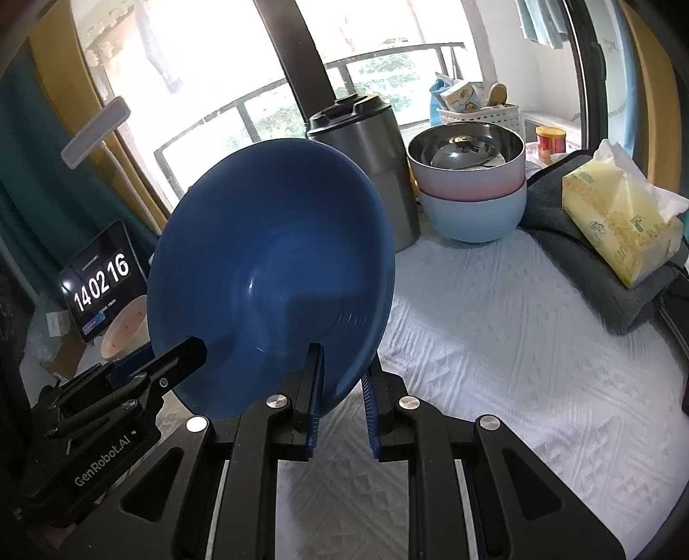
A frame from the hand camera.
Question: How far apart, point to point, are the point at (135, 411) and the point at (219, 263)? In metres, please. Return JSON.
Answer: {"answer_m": 0.127}

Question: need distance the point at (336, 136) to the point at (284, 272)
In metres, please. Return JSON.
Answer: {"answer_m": 0.127}

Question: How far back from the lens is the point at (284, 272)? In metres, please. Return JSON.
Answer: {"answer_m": 0.184}

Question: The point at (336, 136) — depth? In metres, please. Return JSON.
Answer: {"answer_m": 0.207}

